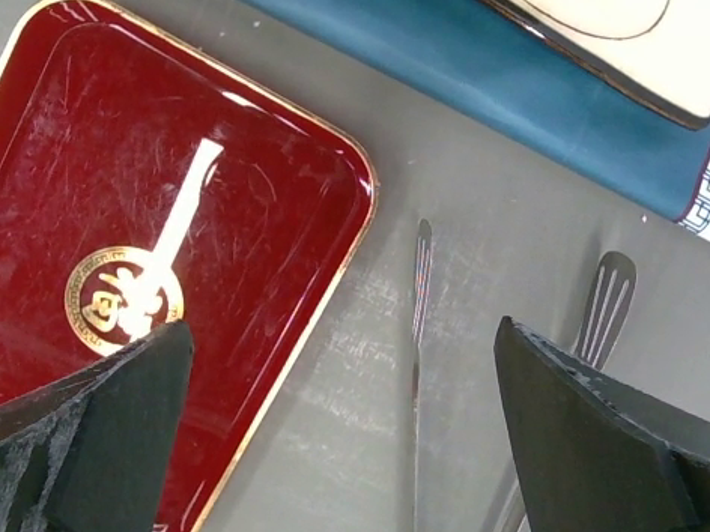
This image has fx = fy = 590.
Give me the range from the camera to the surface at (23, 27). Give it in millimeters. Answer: 238
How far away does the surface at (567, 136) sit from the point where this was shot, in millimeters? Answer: 264
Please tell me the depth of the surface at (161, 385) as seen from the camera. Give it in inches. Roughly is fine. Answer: 5
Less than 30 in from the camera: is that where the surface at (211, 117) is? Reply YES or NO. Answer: YES.
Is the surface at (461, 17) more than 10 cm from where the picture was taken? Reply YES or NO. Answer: YES.
